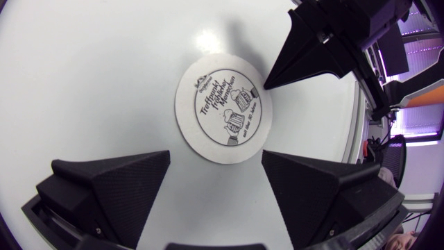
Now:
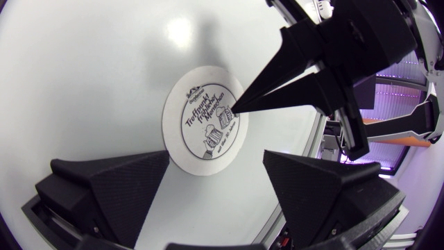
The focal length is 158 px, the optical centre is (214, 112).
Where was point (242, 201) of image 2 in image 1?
hidden
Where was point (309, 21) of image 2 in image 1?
moved
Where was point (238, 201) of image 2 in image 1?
hidden
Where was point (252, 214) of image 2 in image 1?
hidden
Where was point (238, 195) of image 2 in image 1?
hidden
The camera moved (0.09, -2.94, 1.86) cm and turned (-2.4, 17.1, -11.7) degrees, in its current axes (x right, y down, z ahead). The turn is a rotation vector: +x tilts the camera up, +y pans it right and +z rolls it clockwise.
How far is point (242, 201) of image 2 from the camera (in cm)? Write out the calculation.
In image 1: hidden, so can't triangulate
Estimated depth ~ 18.9 cm
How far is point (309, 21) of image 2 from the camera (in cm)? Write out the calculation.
In image 1: it moved, so can't triangulate
Estimated depth ~ 8.7 cm
